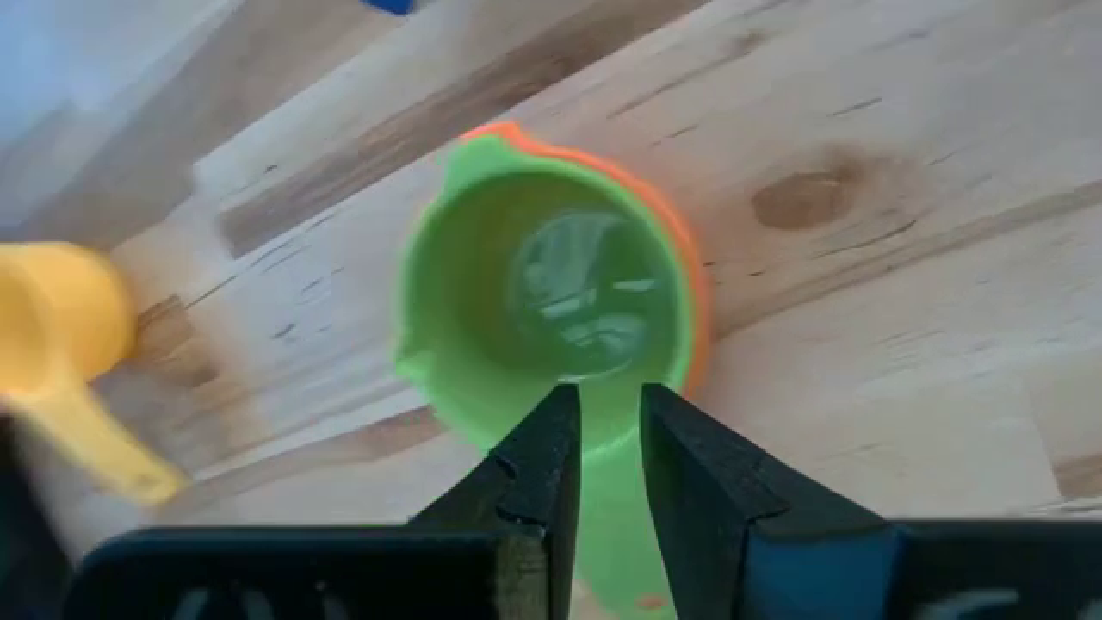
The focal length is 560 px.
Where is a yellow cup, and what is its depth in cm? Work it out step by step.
Pixel: (66, 316)
Endpoints: (33, 244), (106, 483)
Span in pixels = √((106 - 33)² + (483 - 244)²) = 250 px
True span ≈ 11.2 cm
Depth = focal length × true span / span in pixels = 560 × 11.2 / 250 = 25.1 cm
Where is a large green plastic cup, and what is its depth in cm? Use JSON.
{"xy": [548, 302], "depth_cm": 19.1}
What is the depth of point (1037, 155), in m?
0.149
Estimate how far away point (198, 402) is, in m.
0.273
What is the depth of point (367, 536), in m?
0.035
